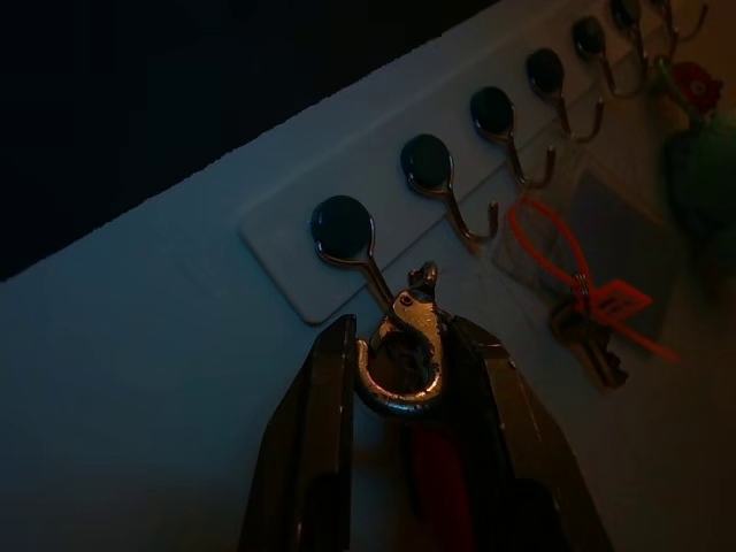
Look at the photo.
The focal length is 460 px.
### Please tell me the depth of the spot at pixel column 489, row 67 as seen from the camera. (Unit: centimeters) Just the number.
17.7

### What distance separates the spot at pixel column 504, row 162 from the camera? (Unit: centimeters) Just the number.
17.5

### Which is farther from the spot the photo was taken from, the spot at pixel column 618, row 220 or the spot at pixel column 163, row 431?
spot at pixel column 618, row 220

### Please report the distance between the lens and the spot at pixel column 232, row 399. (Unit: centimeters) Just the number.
11.7

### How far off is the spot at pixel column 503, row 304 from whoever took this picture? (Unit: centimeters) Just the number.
16.8

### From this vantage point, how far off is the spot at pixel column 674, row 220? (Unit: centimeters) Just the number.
23.1

